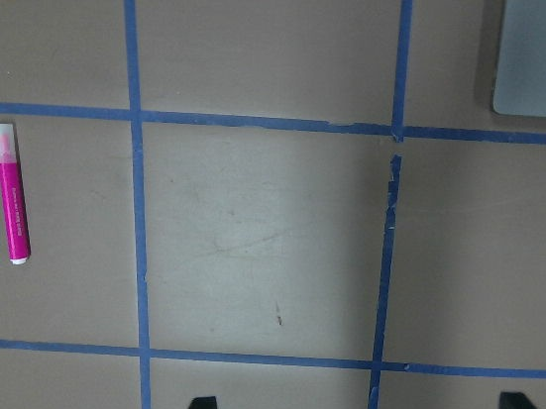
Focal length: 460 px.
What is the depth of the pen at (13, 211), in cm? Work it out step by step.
Physical size ≈ 13.6 cm
Edges: (2, 122), (21, 264)
Size in the image = √((21 - 2)² + (264 - 122)²) = 143 px
Distance = focal length × physical size / size in the image = 460 × 13.6 / 143 = 43.7 cm
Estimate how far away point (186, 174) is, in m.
0.44
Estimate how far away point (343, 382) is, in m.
0.50
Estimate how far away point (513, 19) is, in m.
0.39
